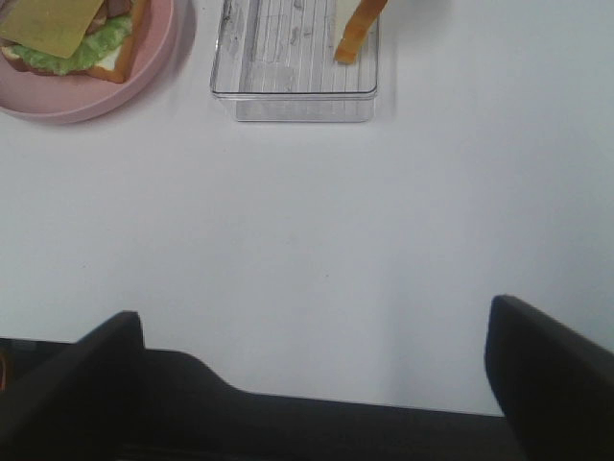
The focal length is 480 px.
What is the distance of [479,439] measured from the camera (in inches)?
12.63

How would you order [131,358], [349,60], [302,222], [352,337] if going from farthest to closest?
[349,60] → [302,222] → [352,337] → [131,358]

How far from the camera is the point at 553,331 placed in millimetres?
97

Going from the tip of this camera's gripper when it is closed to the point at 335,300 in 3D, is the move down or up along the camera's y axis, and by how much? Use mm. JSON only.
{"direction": "down", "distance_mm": 34}

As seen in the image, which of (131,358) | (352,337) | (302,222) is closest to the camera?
(131,358)

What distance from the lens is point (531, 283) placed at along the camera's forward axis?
1.134 feet

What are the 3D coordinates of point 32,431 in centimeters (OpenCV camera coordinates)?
(-4.2, 3.4, 7.4)

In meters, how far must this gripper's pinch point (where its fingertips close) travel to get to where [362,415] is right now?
0.241

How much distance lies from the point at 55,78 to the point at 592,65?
0.467 m

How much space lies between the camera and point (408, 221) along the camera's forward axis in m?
0.370

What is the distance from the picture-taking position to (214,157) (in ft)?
1.333

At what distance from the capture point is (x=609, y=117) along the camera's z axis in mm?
379

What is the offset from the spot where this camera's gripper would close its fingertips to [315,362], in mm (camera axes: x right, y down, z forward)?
(6, 76, 225)

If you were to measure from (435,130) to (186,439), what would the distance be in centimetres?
30.0

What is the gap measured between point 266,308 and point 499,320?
0.867ft

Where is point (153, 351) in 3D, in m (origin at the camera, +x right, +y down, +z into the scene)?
(-0.115, 0.104, 0.361)

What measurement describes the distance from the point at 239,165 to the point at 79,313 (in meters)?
0.171

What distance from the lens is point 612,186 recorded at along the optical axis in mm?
361

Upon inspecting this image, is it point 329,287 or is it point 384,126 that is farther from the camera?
point 384,126

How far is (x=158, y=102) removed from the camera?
43.0 centimetres

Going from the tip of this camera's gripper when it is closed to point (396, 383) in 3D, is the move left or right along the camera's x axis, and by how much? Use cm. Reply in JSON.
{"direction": "right", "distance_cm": 6.2}

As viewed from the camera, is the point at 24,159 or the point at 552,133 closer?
the point at 552,133

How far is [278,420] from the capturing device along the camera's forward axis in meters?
0.338

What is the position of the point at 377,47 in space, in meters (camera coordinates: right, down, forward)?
(0.056, -0.131, 0.381)

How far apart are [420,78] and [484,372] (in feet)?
0.780

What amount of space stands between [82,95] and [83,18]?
0.214 feet
